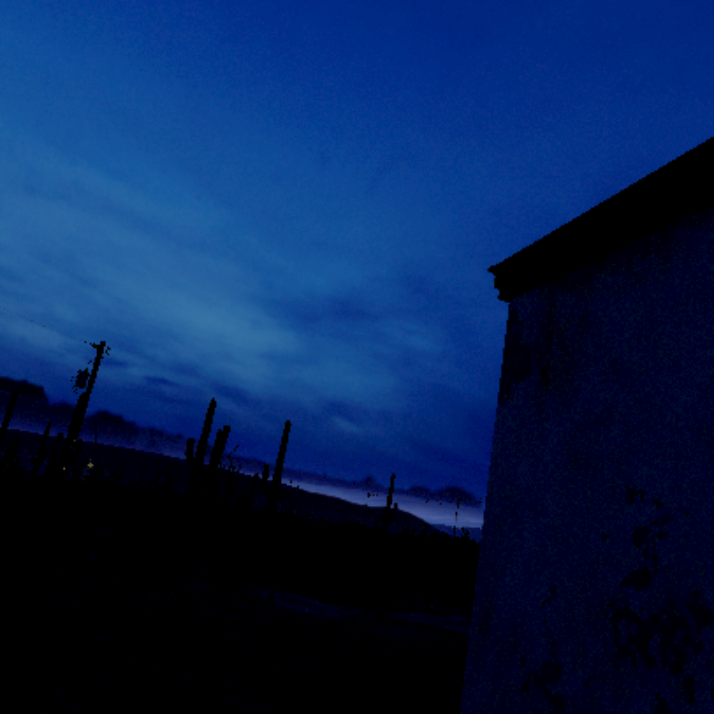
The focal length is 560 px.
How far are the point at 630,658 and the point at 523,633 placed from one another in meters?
0.70

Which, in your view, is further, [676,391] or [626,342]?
[626,342]

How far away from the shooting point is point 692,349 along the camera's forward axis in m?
2.33

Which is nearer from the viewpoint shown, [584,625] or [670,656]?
[670,656]

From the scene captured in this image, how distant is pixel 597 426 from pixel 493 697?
156 cm

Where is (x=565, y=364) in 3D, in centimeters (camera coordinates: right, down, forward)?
(117, 5, 308)

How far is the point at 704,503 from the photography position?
6.85ft

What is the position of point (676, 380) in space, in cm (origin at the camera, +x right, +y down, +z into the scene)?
(138, 11, 236)

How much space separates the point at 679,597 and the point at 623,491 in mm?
500

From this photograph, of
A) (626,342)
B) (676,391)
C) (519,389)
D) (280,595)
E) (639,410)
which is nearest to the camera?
(676,391)

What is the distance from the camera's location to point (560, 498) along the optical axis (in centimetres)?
284

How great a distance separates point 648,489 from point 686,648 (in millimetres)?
614

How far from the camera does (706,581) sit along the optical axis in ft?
6.56

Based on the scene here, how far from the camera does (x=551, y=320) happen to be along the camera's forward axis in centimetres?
331

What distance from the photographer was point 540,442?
310 centimetres

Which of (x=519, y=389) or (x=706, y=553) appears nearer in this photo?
(x=706, y=553)

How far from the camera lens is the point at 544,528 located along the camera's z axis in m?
2.89

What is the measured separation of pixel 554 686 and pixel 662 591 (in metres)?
0.78

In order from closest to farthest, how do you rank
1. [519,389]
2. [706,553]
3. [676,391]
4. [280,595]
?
[706,553]
[676,391]
[519,389]
[280,595]

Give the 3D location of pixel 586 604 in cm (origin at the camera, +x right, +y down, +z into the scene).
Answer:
(106, 113, 249)

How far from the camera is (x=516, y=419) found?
3381 mm

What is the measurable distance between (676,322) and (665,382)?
0.27 metres

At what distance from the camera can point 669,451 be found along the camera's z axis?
230 centimetres
